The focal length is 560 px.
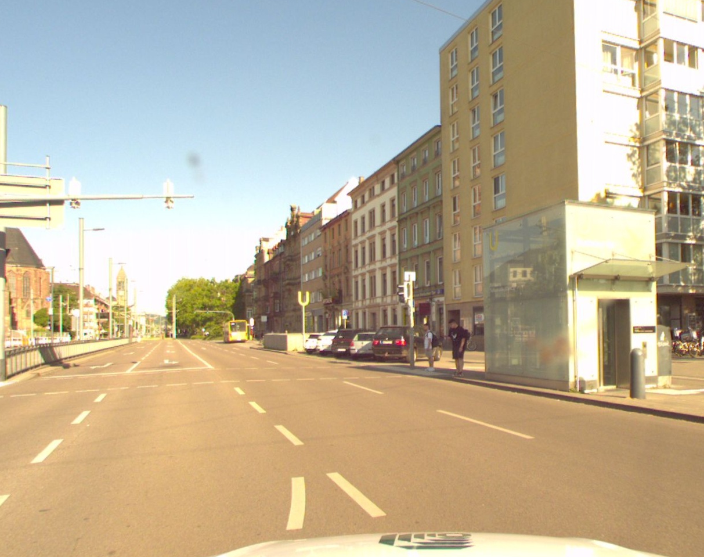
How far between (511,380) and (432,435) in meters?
6.87

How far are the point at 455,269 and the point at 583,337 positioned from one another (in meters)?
29.1

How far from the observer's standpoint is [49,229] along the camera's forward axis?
59.7 ft

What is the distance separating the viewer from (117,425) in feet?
31.5

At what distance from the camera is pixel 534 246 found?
13.1m

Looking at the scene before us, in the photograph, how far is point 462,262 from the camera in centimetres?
3994

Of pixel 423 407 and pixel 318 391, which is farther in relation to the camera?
pixel 318 391

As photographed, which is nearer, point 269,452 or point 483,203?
point 269,452

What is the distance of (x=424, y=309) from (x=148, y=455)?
125 ft

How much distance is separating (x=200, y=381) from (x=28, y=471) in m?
9.65

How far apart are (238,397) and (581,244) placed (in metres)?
8.33

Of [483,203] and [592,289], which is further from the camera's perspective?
[483,203]

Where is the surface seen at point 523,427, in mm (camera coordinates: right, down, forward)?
(2623, 2225, 8155)

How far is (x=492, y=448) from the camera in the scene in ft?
22.1

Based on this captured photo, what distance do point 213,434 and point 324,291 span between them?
64.6 m

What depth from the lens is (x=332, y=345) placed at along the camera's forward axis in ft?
113

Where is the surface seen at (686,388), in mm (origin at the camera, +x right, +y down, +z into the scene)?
(8002, 2565, 12408)

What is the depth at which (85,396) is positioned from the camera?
14111 millimetres

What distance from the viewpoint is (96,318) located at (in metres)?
60.9

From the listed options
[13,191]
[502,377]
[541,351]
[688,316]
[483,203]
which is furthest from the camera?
[483,203]

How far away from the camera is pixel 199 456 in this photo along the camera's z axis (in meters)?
6.97

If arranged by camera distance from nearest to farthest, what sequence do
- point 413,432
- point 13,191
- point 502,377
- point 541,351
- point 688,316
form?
point 413,432, point 541,351, point 502,377, point 13,191, point 688,316

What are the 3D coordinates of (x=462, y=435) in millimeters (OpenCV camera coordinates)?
(1564, 2160, 7564)
